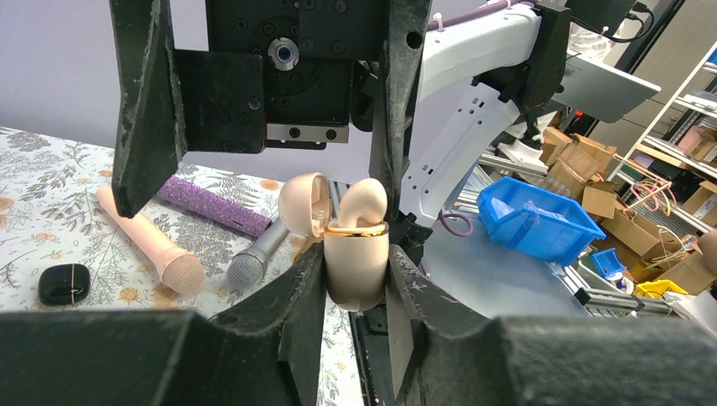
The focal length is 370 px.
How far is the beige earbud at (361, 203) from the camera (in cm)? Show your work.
True size ≈ 1.6 cm
Endpoints: (339, 203), (386, 203)
Size in the image = 386 - 339 = 47 px
Distance = focal length × true size / size in the image = 370 × 1.6 / 47 = 12.6 cm
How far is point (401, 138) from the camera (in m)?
0.143
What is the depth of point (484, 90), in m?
0.453
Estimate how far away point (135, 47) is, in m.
0.135
